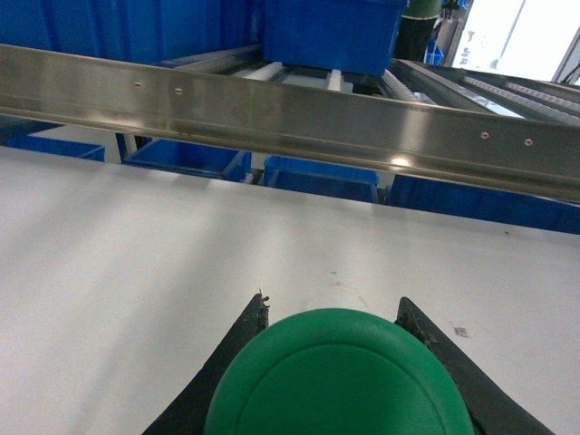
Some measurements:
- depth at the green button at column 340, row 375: 61 mm
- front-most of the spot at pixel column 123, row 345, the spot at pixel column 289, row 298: The spot at pixel column 123, row 345
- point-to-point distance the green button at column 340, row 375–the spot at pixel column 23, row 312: 426 mm
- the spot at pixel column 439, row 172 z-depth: 519 mm
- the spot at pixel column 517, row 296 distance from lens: 458 mm
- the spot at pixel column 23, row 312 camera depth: 368 mm
